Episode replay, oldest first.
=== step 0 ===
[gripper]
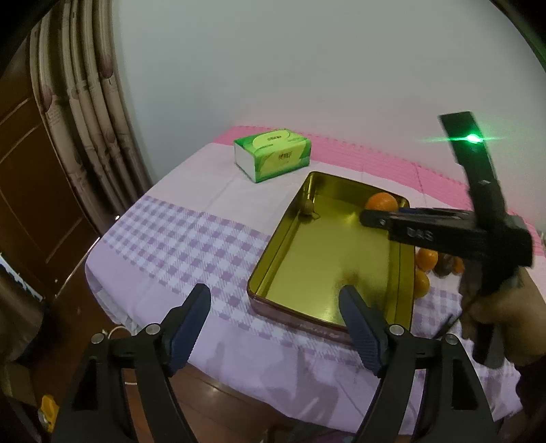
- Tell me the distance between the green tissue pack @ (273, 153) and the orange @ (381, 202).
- Approximately 21.9 centimetres
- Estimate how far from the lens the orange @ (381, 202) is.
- Approximately 22.8 centimetres
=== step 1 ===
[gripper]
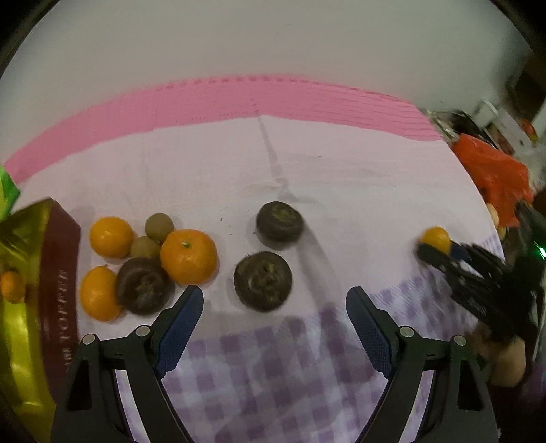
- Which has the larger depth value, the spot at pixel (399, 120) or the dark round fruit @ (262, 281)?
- The spot at pixel (399, 120)
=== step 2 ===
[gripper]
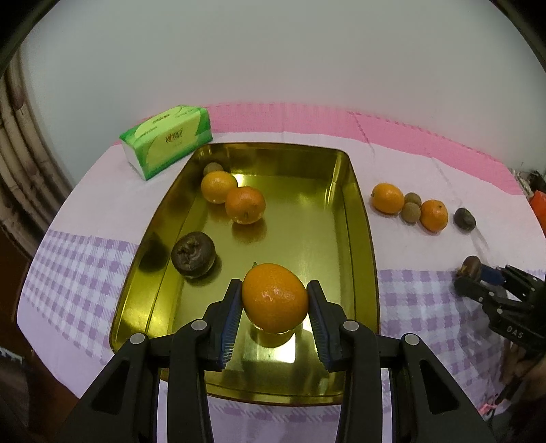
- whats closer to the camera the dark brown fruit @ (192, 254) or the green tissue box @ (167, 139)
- The dark brown fruit
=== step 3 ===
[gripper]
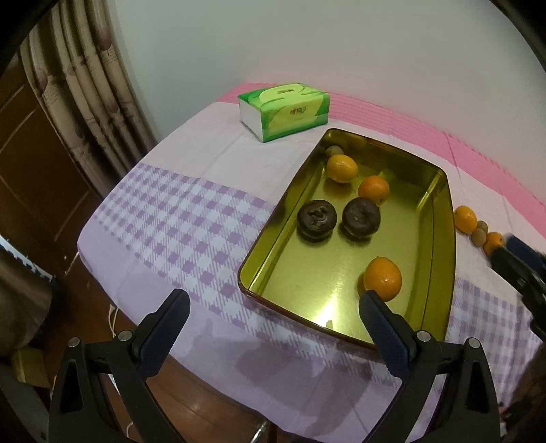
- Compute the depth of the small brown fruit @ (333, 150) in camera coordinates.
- Approximately 26.2 centimetres
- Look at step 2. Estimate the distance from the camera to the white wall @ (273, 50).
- Approximately 32.0 centimetres
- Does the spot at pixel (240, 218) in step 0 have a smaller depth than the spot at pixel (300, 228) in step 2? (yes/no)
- No
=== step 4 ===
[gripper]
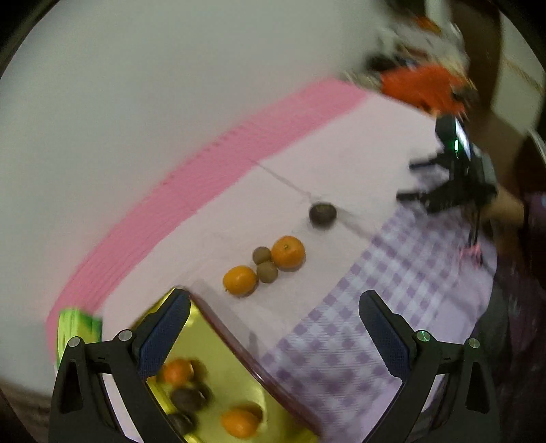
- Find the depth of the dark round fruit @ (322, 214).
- Approximately 27.4 centimetres
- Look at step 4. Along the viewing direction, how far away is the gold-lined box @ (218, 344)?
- Approximately 22.3 centimetres
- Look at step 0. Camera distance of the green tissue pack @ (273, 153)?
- Approximately 36.8 centimetres
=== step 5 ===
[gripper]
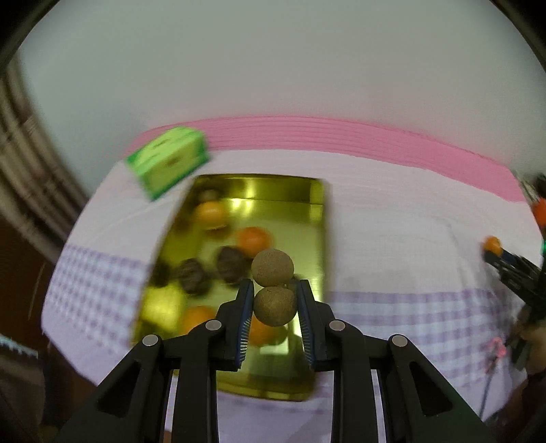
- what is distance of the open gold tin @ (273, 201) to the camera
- Approximately 28.9 centimetres
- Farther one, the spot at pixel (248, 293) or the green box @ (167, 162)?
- The green box @ (167, 162)
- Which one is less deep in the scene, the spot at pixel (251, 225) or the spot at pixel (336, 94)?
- The spot at pixel (251, 225)
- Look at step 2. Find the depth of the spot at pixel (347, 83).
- Approximately 35.9 centimetres
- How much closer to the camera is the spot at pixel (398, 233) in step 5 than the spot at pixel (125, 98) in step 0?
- 43.9 centimetres
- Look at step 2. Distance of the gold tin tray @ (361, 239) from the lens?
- Approximately 16.3 centimetres
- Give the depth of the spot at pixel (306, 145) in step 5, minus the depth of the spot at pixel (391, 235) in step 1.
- 17.1 centimetres
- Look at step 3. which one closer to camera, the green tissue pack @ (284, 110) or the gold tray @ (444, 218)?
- The gold tray
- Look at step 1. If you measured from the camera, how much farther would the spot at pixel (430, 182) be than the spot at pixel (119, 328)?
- Approximately 14.4 centimetres
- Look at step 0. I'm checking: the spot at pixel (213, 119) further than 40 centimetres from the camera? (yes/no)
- Yes
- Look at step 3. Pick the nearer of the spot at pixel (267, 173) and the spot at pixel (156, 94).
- The spot at pixel (267, 173)
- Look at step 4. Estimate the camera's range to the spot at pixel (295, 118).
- Approximately 45.4 centimetres
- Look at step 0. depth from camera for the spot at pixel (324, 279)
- Approximately 25.5 centimetres
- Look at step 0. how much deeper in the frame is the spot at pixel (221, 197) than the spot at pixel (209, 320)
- Approximately 14.7 centimetres
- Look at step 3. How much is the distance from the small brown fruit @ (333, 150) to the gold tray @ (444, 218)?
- Approximately 16.9 centimetres
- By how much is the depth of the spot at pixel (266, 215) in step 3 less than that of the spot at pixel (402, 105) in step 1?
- 12.9 centimetres
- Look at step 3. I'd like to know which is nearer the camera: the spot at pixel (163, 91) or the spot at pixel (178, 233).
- The spot at pixel (178, 233)
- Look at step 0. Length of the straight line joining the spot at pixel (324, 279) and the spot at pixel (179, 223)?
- Approximately 24.3 centimetres
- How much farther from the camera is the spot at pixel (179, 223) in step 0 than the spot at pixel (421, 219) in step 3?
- 10.5 centimetres
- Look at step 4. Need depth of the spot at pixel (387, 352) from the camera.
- Approximately 6.9 centimetres
